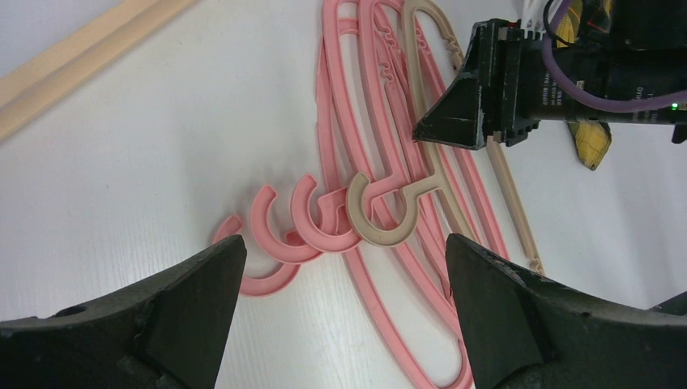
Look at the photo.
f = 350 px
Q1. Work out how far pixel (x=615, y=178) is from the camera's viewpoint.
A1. Estimated at 51.5cm.

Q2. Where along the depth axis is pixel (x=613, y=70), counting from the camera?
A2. Maybe 23.3cm.

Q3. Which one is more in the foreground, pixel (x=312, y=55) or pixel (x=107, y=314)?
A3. That's pixel (x=107, y=314).

